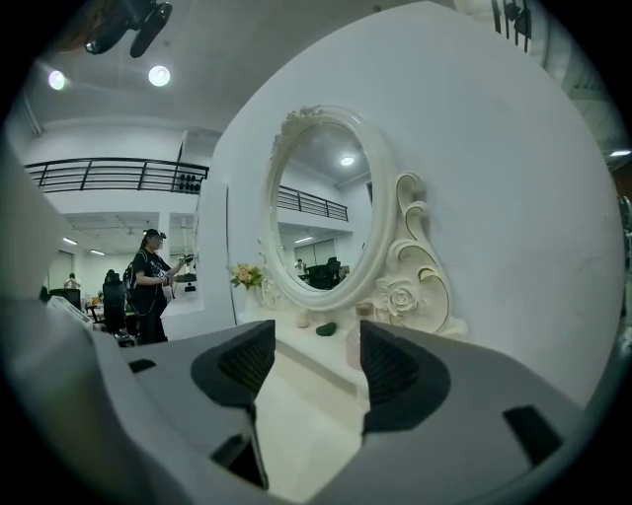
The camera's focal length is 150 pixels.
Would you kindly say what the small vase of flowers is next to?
The small vase of flowers is next to the oval mirror.
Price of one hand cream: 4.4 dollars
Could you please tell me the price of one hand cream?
One hand cream costs 4.4 dollars.
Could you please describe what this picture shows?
A gripper with dark fingertips faces an ornate white vanity mirror in a bright indoor space, with a person in dark clothes standing in the background.
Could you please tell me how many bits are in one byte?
Eight bits.
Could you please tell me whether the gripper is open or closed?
It is open.
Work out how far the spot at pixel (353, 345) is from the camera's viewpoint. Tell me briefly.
Depth: 8.8 inches.
